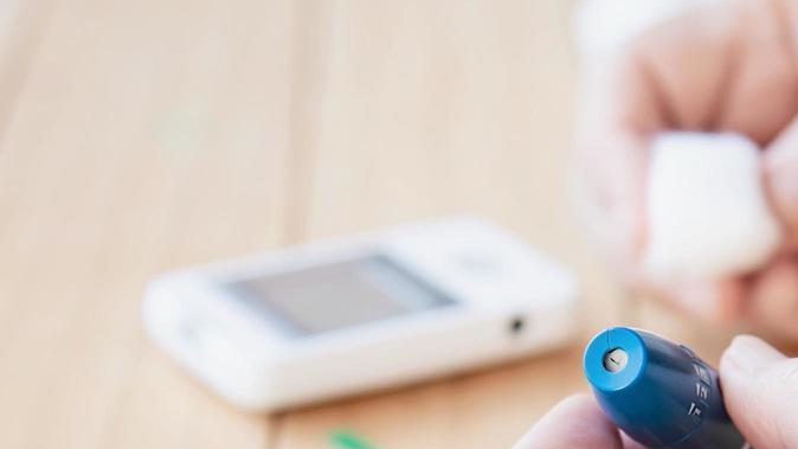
### would the white cotton swab located at (x=707, y=207) be more than 5 centimetres across
Reply YES or NO.
NO

### Give the true size of the white glucometer along its longest axis. Use centimeters. Leave out the unit.
8.8

